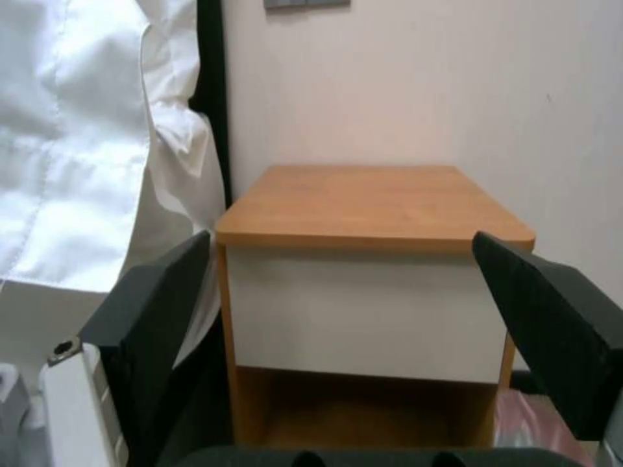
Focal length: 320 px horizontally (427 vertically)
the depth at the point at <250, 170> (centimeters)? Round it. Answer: 73 centimeters
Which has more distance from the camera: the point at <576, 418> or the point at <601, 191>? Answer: the point at <601, 191>
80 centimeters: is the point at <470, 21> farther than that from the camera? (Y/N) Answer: N
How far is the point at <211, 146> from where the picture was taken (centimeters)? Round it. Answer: 58 centimeters
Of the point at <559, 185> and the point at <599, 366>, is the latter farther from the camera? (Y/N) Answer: N
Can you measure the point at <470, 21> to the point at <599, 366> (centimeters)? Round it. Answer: 66 centimeters
